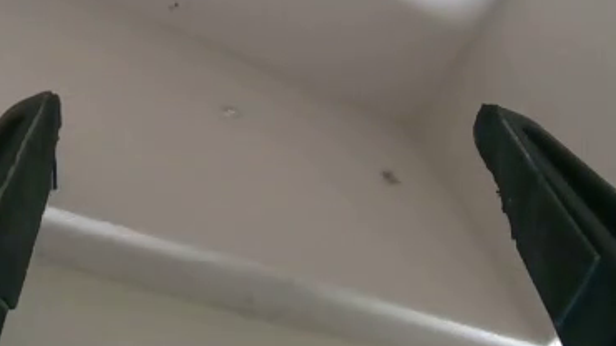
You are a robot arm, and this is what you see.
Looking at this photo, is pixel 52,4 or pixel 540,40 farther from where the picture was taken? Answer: pixel 540,40
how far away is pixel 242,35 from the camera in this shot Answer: 252 millimetres
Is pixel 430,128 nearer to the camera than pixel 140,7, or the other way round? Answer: pixel 140,7
